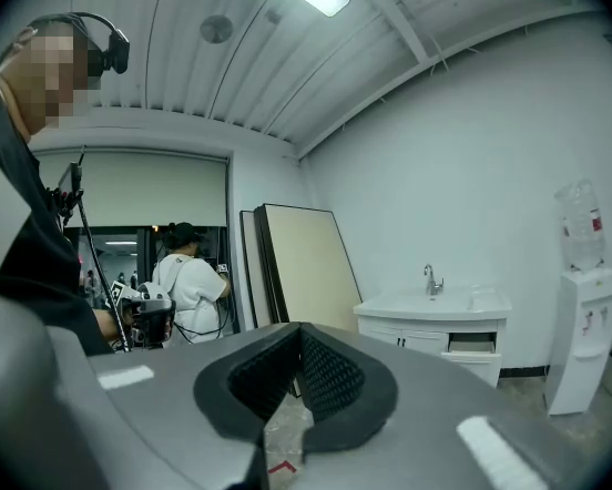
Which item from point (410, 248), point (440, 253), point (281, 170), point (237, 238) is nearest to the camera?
point (440, 253)

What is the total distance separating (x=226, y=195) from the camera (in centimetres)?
188.9

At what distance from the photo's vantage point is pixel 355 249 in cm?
184.5

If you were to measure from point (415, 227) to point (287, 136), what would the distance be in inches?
79.90

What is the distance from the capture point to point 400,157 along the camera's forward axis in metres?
1.39

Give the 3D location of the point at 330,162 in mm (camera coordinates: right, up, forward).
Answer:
(326, 1080, 2053)

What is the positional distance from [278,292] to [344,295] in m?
0.70

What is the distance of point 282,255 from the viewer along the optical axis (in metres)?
1.42

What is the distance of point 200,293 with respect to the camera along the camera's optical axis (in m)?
0.94

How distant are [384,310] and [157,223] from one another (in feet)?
7.20

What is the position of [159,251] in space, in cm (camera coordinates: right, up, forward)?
(-151.2, -6.7, 140.9)

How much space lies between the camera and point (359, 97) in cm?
141.8

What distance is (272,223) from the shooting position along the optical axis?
1.49 metres

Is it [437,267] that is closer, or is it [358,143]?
[437,267]

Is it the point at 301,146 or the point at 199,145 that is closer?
the point at 199,145

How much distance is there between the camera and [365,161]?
1683 millimetres

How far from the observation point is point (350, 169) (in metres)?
1.83

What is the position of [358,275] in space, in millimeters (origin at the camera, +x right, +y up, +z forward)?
(587, -342, 1816)

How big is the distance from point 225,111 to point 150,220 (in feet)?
4.76

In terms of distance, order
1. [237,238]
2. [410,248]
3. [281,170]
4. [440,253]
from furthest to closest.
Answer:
[281,170]
[237,238]
[410,248]
[440,253]

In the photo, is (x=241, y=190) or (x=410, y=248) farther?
(x=241, y=190)

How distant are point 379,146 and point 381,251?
1096 mm

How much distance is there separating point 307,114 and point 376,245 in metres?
1.77
